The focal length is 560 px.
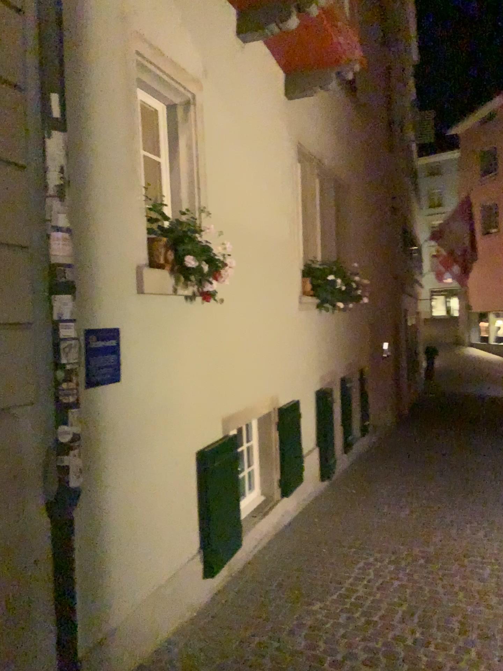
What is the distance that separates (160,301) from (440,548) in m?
3.05

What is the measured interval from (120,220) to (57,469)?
4.16 ft

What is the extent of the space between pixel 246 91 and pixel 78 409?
10.4ft

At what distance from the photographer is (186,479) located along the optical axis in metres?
3.44

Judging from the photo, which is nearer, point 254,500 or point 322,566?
point 322,566

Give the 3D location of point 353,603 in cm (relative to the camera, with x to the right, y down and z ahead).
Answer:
(66, 175, 357)

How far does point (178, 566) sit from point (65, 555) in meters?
1.06

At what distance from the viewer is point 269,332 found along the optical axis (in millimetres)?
4922

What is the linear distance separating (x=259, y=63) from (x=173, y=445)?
338 cm

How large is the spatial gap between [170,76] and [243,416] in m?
2.51

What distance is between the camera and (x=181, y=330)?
3.41 meters

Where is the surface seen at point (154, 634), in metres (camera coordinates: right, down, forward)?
(-0.52, 1.65, 3.03)

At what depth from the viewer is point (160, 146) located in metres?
3.32

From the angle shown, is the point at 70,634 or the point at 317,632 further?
the point at 317,632

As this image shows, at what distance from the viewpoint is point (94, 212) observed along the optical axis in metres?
2.68

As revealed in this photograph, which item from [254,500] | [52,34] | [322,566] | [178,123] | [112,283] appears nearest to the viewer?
[52,34]

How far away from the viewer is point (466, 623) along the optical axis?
330 cm

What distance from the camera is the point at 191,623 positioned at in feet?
10.9

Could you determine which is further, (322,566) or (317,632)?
(322,566)

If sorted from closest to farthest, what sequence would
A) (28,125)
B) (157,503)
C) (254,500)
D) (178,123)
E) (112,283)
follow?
(28,125)
(112,283)
(157,503)
(178,123)
(254,500)

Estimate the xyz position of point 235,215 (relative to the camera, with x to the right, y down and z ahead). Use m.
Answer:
(-0.11, -0.87, 4.33)

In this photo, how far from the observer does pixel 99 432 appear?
2.67 meters

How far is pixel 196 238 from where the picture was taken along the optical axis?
3240 mm
